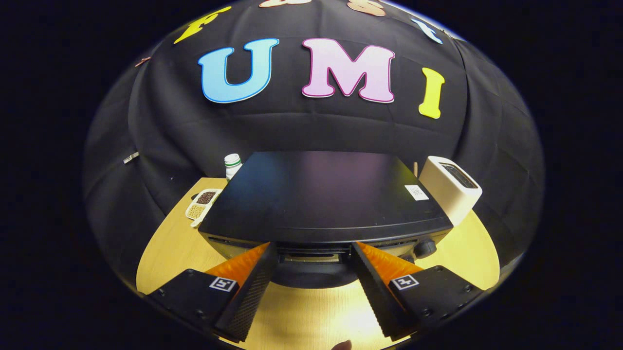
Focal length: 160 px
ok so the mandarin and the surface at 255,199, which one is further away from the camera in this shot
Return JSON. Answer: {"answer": null}
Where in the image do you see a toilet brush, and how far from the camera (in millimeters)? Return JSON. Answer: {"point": null, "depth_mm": null}
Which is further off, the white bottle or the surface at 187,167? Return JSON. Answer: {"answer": "surface at 187,167"}
